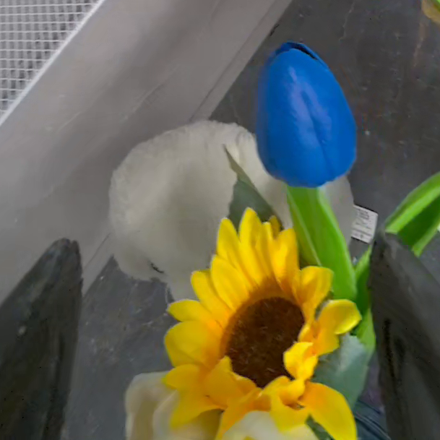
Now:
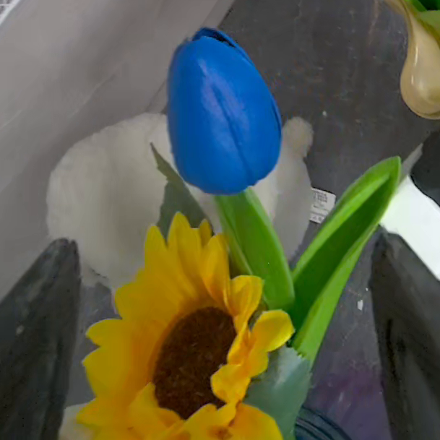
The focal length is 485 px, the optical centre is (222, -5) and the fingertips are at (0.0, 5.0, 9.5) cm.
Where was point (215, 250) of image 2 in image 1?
[285, 243]
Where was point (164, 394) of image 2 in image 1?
[238, 368]
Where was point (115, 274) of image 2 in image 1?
[175, 267]
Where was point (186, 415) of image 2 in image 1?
[262, 384]
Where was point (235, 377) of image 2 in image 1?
[305, 355]
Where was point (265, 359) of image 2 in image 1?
[334, 340]
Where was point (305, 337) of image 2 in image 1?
[365, 330]
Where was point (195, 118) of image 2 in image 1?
[284, 118]
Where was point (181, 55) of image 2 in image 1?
[274, 62]
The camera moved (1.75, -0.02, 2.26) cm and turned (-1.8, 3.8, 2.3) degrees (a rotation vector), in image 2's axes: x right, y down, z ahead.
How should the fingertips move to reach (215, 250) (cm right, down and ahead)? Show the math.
In image 1: (285, 243)
Lens distortion: small
With the camera's turn undone = (285, 243) rotated by (1.8, -3.8, -2.3) degrees = (261, 220)
Disparity in x = 261 - 215 = 46 px
Pixels from centre = 261 - 222 = 39 px
Depth = (focal length × move right - pixels from centre × move ahead) / disparity = (485 × 1.75 - 39 × 2.26) / 46 = (848.75 - 88.14) / 46 = 760.61 / 46 = 16.5 cm
Right of the camera ≈ -0.2 cm
Down from the camera ≈ 8.1 cm
From the fingertips = (right, down, depth) - fingertips = (-0.2, 8.1, 16.5) - (0.0, 5.0, 9.5) = (-0.2, 3.1, 7.0) cm
Between the fingers? no
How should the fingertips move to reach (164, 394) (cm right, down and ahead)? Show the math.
In image 1: (238, 368)
Lens distortion: small
With the camera's turn undone = (238, 368) rotated by (1.8, -3.8, -2.3) degrees = (220, 344)
Disparity in x = 220 - 164 = 56 px
Pixels from centre = 220 - 222 = -2 px
Depth = (focal length × move right - pixels from centre × move ahead) / disparity = (485 × 1.75 - (-2) × 2.26) / 56 = (848.75 - (-4.52)) / 56 = 853.27 / 56 = 15.2 cm
Right of the camera ≈ -1.8 cm
Down from the camera ≈ 11.7 cm
From the fingertips = (right, down, depth) - fingertips = (-1.8, 11.7, 15.2) - (0.0, 5.0, 9.5) = (-1.8, 6.7, 5.7) cm
Between the fingers? no
